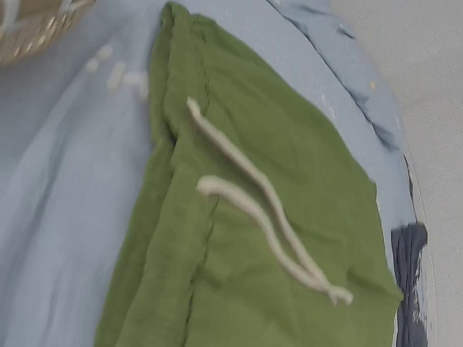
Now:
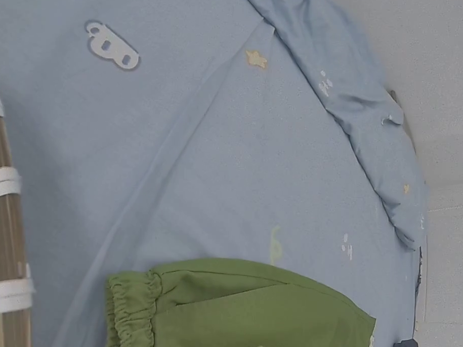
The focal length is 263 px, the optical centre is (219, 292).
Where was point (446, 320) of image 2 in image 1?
[447, 215]
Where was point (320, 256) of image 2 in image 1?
[303, 95]
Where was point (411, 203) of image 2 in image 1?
[381, 100]
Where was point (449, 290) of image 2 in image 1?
[443, 189]
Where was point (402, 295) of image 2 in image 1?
[397, 186]
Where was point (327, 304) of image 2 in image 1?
[318, 114]
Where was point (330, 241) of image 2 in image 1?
[309, 90]
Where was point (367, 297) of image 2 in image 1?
[360, 158]
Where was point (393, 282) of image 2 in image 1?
[384, 167]
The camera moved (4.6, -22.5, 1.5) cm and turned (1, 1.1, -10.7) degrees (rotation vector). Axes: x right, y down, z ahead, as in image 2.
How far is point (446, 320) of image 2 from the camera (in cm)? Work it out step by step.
Same point in image 1: (447, 215)
Lens distortion: too large to triangulate
Estimated depth ≈ 80.3 cm
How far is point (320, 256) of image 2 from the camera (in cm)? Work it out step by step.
Same point in image 1: (303, 95)
Lens distortion: too large to triangulate
Estimated depth ≈ 33.2 cm
